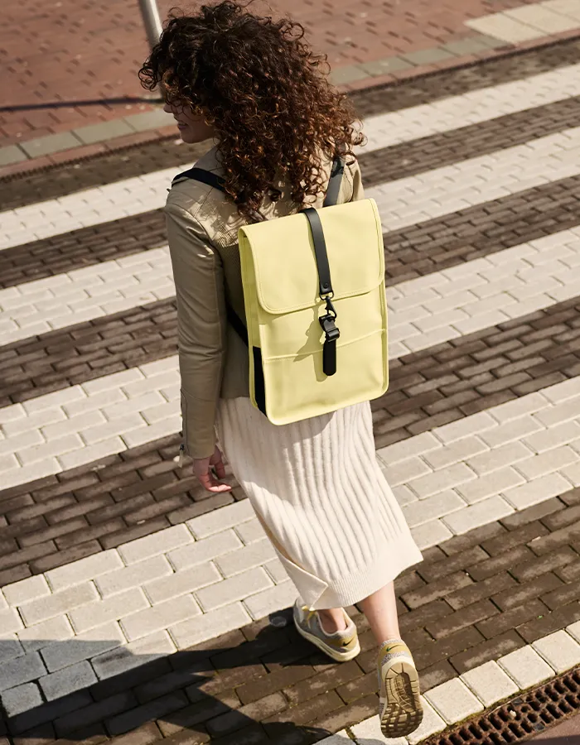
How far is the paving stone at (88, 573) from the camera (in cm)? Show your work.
Edge pixels: (48, 583), (120, 557)
True size ≈ 35.2 cm
Size in the image = sqrt((120 - 48)^2 + (583 - 557)^2) = 77 px
Focal length ≈ 1030 px
Depth = focal length * true size / size in the image = 1030 * 35.2 / 77 = 470.9 cm
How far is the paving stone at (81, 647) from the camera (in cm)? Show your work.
Edge pixels: (44, 660), (121, 635)
True size ≈ 34.0 cm
Size in the image = sqrt((121 - 44)^2 + (660 - 635)^2) = 81 px
Depth = focal length * true size / size in the image = 1030 * 34.0 / 81 = 432.3 cm
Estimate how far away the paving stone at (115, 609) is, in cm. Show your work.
Edge pixels: (72, 624), (147, 598)
True size ≈ 34.4 cm
Size in the image = sqrt((147 - 72)^2 + (624 - 598)^2) = 79 px
Depth = focal length * true size / size in the image = 1030 * 34.4 / 79 = 448.5 cm
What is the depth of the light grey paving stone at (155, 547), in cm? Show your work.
Edge pixels: (121, 557), (189, 532)
True size ≈ 34.4 cm
Size in the image = sqrt((189 - 121)^2 + (557 - 532)^2) = 72 px
Depth = focal length * true size / size in the image = 1030 * 34.4 / 72 = 492.1 cm
